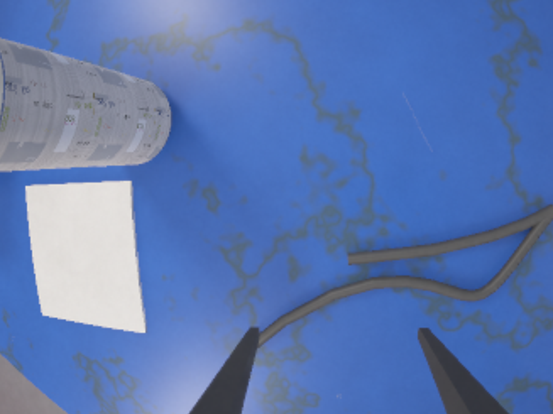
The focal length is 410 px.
Of the tile at (87,254) and the can at (41,110), which has the smaller depth? Answer: can
Tell me how much more distant the spot at pixel (82,372) is than the spot at pixel (220,107). (in inches) No need to be exact. Answer: 2
Check: the spot at pixel (19,257) nearer than 30 inches to camera? Answer: Yes.
Which one is closer to the lens, the spot at pixel (462,46) or the spot at pixel (366,362), in this image? Answer: spot at pixel (462,46)
